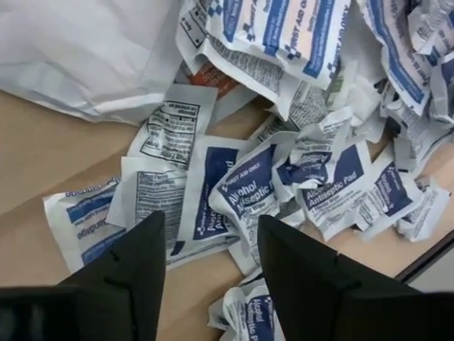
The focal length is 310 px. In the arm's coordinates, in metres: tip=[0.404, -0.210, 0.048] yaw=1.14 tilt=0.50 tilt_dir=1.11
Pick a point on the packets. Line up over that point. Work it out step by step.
Packets: at (262, 189)
Going straight down, the gripper lands at: (191, 207)
Offset right in the picture ≈ 0.034 m
Offset up in the picture ≈ 0.001 m
Picture right, in the arm's axes = (cos(yaw), sin(yaw)) = (cos(1.14), sin(1.14)) = (0.418, 0.909)
Picture up, in the arm's axes = (-sin(yaw), cos(yaw)) = (-0.909, 0.418)
Move = offset right · picture right + offset up · picture up = 0.034 · (0.418, 0.909) + 0.001 · (-0.909, 0.418) = (0.013, 0.031) m
Goal = tip + move = (0.404, -0.210) + (0.013, 0.031) = (0.417, -0.179) m
Distance to move = √(0.013² + 0.031²) = 0.034 m
Lined up already (within 0.02 m)? 0.034 ≥ 0.02, so no
